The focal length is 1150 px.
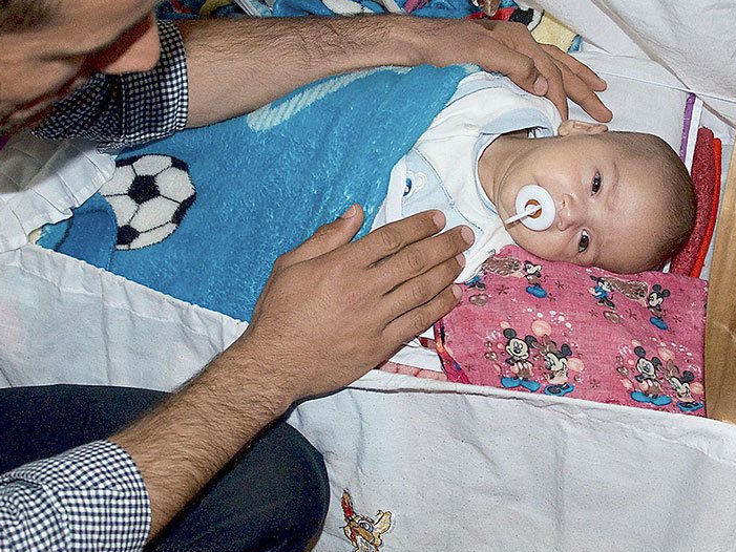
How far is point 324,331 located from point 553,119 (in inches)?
16.4

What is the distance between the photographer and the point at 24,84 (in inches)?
32.7

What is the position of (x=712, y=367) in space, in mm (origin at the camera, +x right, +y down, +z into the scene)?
(276, 74, 924)

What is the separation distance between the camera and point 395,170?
1.24 m

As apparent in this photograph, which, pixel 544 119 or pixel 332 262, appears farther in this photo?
pixel 544 119

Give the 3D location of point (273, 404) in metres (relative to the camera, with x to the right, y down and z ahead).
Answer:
(-0.09, 0.12, 1.05)

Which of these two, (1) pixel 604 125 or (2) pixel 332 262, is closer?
(2) pixel 332 262

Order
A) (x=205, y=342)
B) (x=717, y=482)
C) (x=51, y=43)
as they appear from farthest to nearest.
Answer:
(x=205, y=342) → (x=717, y=482) → (x=51, y=43)

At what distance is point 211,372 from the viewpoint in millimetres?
1052

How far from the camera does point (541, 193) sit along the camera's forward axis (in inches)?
47.4

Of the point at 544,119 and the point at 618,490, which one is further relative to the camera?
the point at 544,119

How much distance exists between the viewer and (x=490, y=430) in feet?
3.51

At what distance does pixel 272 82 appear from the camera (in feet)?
4.20

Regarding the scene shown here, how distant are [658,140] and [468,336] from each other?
33 centimetres

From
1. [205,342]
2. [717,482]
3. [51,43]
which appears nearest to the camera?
[51,43]

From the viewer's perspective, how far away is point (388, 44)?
4.23 feet

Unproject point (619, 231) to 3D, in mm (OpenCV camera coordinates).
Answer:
(270, -48, 1231)

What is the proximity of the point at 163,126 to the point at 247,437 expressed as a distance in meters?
0.40

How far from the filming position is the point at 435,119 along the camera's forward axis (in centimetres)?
127

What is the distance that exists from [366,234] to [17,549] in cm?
44

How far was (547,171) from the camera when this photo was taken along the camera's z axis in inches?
48.0

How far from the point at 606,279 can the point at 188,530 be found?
0.50 metres

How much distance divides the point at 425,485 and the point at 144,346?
333mm
